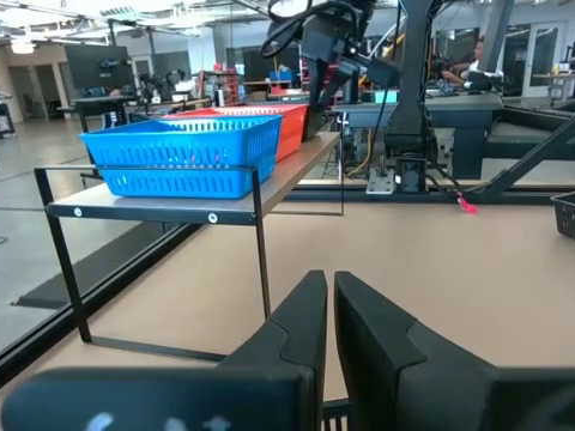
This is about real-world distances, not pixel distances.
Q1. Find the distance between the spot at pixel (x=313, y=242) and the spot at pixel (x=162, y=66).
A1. 3.245 meters

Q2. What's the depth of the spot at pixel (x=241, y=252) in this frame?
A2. 0.458 meters

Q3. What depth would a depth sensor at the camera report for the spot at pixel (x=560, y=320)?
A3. 0.310 meters

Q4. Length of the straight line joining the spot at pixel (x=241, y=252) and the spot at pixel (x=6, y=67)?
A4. 4.039 meters

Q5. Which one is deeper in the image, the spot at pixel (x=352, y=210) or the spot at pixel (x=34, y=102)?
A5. the spot at pixel (x=34, y=102)

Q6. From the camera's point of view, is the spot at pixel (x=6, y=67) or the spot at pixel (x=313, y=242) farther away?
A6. the spot at pixel (x=6, y=67)

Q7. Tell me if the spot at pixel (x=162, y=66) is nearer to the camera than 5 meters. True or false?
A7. true

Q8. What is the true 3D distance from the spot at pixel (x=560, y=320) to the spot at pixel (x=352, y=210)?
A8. 0.278 meters

